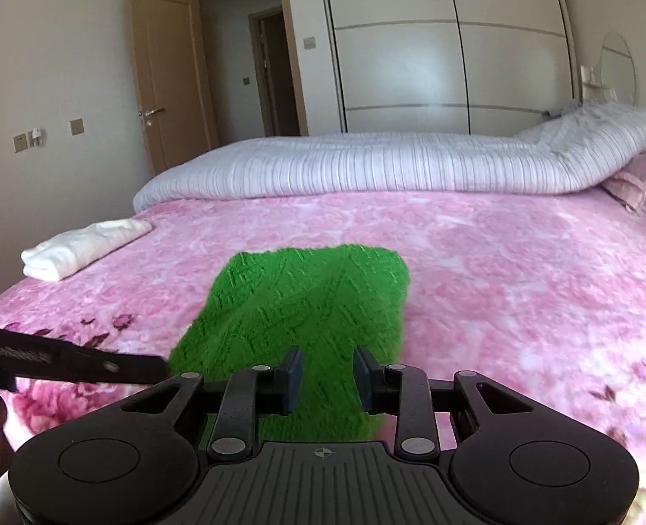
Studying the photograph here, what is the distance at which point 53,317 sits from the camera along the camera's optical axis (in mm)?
386

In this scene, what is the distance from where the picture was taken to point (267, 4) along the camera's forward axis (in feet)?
7.586

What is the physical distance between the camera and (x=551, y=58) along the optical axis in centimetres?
142.2

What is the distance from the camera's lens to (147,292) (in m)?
0.450

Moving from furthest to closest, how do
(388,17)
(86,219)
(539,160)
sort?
(388,17), (86,219), (539,160)

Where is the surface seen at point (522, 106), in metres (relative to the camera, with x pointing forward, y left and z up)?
(1.665, -1.325, 1.056)

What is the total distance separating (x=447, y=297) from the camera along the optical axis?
0.364m

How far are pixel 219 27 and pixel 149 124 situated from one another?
68.40 inches

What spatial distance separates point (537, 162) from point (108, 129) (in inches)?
79.41

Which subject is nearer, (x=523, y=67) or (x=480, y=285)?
(x=480, y=285)

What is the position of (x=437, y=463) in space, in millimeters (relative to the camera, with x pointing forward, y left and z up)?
(52, -23, -39)

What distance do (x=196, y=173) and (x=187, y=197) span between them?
8.8cm

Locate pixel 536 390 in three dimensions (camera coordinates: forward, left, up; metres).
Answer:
(0.205, -0.174, -0.102)

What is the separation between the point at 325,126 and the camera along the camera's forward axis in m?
2.063

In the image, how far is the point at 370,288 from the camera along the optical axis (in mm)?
290

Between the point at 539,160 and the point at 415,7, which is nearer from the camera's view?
the point at 539,160

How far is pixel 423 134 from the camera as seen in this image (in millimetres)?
1031

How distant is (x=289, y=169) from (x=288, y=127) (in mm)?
2612

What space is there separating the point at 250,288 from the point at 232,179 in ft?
2.275

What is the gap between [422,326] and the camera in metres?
0.314

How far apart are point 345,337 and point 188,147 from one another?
7.212 feet

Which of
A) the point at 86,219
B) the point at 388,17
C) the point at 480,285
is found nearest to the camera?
the point at 480,285

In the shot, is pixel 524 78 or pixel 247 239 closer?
pixel 247 239
